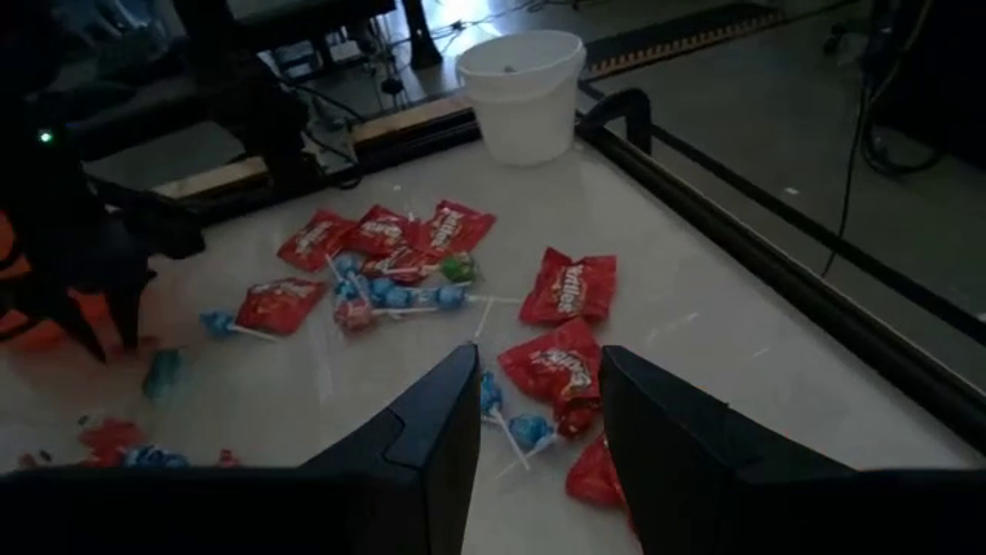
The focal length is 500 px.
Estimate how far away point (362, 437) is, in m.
0.066
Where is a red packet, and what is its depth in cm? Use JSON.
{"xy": [573, 292], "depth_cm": 41.7}
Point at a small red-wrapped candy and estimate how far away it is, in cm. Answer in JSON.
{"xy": [279, 302], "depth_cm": 46.6}
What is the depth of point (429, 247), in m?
0.502
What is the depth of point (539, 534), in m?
0.290
